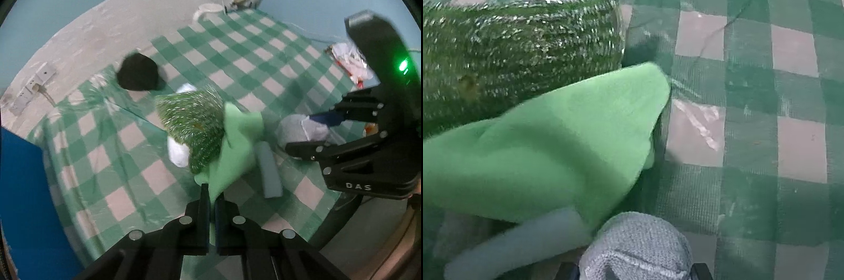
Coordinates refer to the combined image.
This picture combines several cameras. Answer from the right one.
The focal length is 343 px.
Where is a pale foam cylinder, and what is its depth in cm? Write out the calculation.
Position in the image: (519, 249)
Opposite edges: (510, 228), (526, 265)
Span in pixels = √((526 - 510)² + (265 - 228)²) = 40 px
True span ≈ 1.7 cm
Depth = focal length × true span / span in pixels = 343 × 1.7 / 40 = 14.6 cm
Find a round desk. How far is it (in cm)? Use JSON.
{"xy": [840, 105], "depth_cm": 17.1}
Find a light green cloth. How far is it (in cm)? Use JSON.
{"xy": [548, 156], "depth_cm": 13.5}
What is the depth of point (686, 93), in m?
0.18
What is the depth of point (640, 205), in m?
0.16
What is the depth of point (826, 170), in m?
0.16
